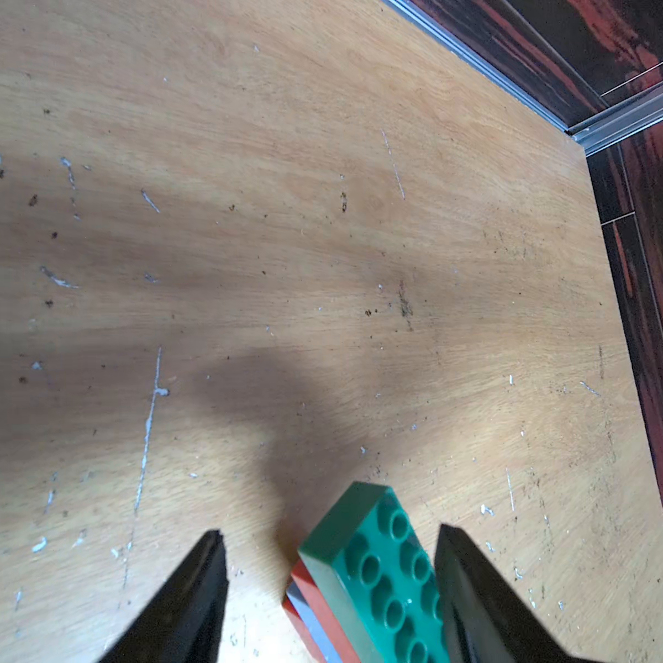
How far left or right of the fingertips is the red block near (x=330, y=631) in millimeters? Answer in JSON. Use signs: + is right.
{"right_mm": 2}
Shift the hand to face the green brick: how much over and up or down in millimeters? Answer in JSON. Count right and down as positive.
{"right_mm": 14, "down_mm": 30}
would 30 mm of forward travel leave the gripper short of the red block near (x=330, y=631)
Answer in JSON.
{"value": false}
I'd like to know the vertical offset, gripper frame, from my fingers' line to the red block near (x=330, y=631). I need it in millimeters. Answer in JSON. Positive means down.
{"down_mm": 73}
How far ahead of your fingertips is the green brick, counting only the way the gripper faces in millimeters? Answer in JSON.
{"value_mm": 16}
